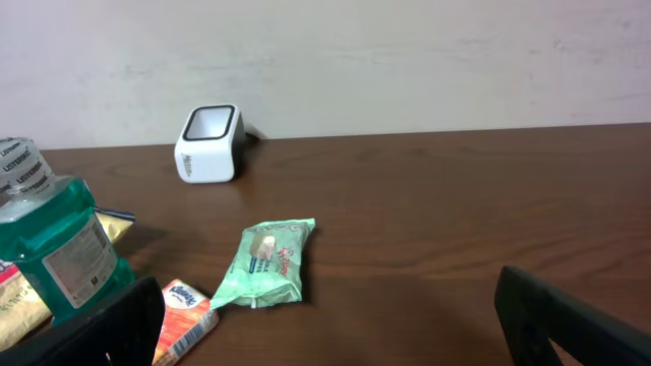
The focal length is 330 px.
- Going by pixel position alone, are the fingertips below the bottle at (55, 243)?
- Yep.
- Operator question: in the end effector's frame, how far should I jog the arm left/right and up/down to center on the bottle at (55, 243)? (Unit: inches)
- To center the bottle at (55, 243) on the tool axis, the gripper moves 7.9 inches left and 2.8 inches down.
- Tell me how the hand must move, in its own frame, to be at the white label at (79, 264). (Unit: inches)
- The gripper should go 7.7 inches left, 3.9 inches down and 5.4 inches forward.
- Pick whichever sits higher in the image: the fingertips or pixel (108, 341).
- In the image, the fingertips appear higher than pixel (108, 341).
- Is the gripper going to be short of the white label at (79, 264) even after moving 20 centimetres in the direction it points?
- Nope
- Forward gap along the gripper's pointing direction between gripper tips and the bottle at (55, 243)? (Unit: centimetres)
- Close to 12.9 centimetres.
